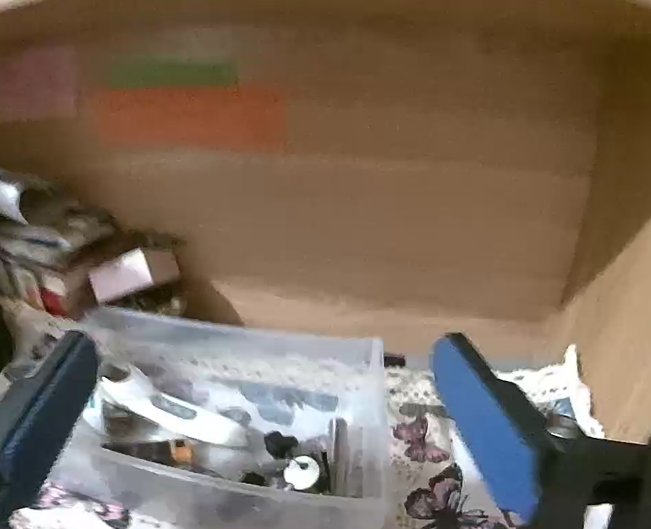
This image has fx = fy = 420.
How far away does the point at <151, 122> sit from the point where this was shot (millimetres)?
Answer: 393
Please identify which of the point at <73, 469> and the point at <284, 405> is nearest the camera.
Answer: point at <73, 469>
Of the point at <508, 377> and the point at <62, 373>, which is a longer way from the camera?
Answer: point at <508, 377>
Find the distance between the point at <127, 314> and the camera. (Unit: millimetres)
Answer: 351
dist the point at <151, 122> to the point at <127, 314> (millimetres)?
Answer: 199
Between the point at <73, 469> and the point at <508, 377>, what's the distance (millimetres)?
Answer: 384
depth of the point at <170, 220>
(Unit: millimetres)
Answer: 437
Any idea how far the point at <284, 405> is from the point at <62, 373> (millimetres)?
Answer: 306
